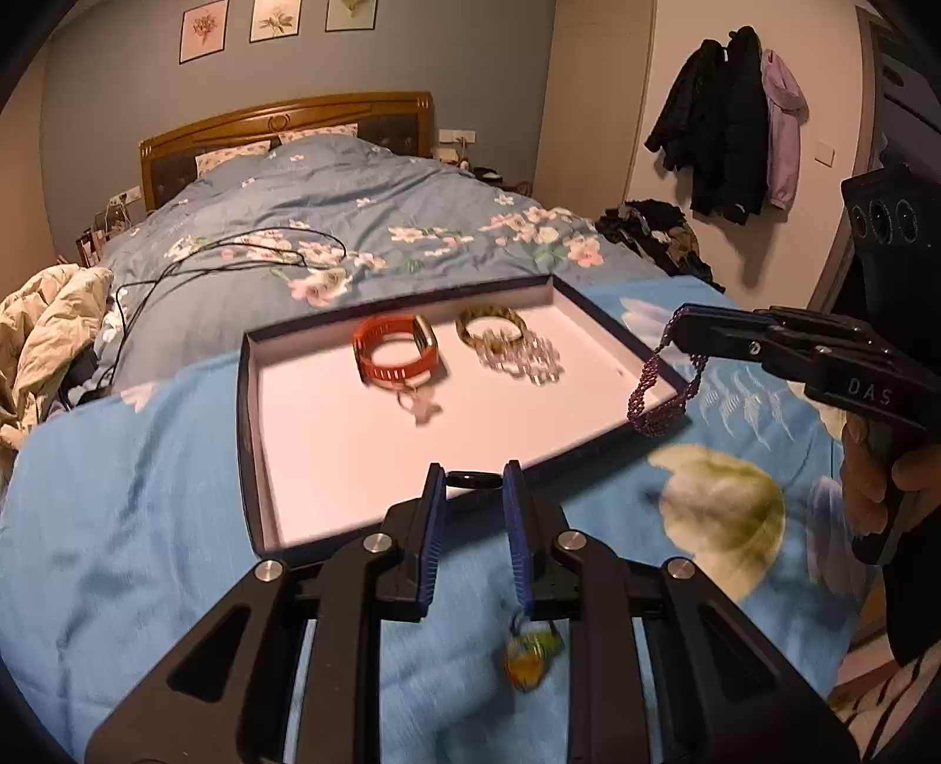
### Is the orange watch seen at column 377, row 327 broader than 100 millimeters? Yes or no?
No

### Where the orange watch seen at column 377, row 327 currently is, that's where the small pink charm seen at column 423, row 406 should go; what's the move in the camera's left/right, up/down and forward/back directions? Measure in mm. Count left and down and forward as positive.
+45, -60, +50

